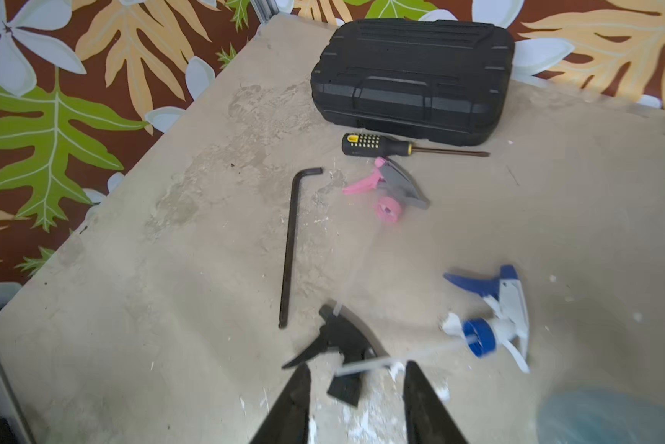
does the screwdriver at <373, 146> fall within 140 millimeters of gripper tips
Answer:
nope
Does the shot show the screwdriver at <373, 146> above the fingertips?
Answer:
yep
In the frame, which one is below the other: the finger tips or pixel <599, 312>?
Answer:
the finger tips
